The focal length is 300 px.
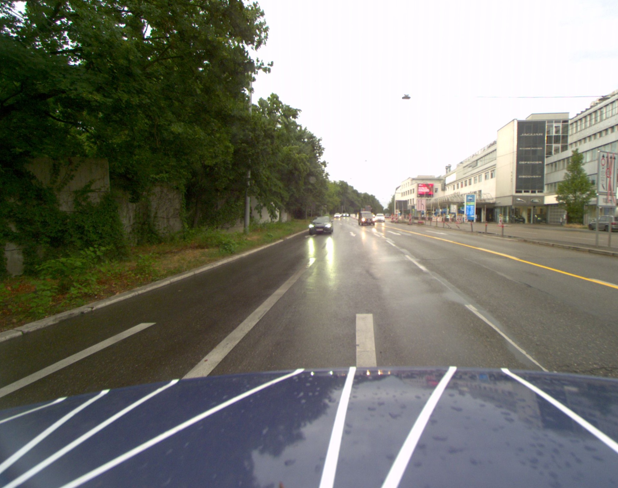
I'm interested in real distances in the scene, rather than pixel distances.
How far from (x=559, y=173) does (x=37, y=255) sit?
5964 cm

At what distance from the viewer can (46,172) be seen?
8.97m

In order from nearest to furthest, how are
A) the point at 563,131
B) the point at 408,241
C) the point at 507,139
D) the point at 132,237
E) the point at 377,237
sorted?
the point at 132,237, the point at 408,241, the point at 377,237, the point at 563,131, the point at 507,139

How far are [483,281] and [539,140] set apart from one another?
5736cm

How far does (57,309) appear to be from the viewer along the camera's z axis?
646 centimetres

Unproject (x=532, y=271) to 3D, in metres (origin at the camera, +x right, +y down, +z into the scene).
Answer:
(6.09, 0.76, 7.28)

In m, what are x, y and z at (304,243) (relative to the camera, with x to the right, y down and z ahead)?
(-0.13, -0.10, 17.84)

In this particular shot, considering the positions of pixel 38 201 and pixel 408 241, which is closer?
pixel 38 201

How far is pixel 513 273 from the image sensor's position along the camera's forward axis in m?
7.11

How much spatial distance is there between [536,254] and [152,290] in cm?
1246

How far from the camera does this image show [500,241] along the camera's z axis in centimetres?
1481

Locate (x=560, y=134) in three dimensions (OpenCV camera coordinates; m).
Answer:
(44.66, -19.25, 44.83)

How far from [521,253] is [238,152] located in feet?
44.8

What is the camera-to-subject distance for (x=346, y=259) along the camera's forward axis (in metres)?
11.0

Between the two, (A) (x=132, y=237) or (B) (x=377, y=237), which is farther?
(B) (x=377, y=237)

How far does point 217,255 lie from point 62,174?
16.3ft

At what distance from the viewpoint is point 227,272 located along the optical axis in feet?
33.8

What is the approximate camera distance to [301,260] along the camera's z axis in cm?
1141

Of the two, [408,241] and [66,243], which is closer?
[66,243]

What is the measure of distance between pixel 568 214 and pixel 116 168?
56.1m

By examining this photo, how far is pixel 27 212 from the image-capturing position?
8.72 metres

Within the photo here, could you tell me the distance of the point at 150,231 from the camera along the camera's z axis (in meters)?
13.8

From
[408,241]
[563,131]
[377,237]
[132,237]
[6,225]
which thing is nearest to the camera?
[6,225]
